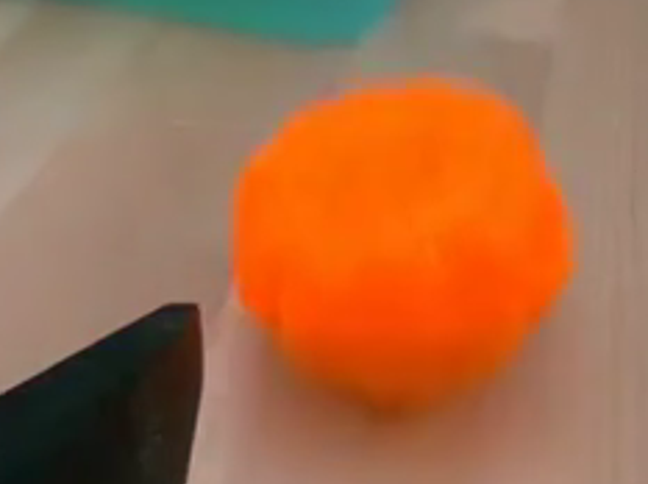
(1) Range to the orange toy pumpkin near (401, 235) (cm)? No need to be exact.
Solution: 12 centimetres from the camera.
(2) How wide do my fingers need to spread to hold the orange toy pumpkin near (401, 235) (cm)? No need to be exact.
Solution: About 5 centimetres.
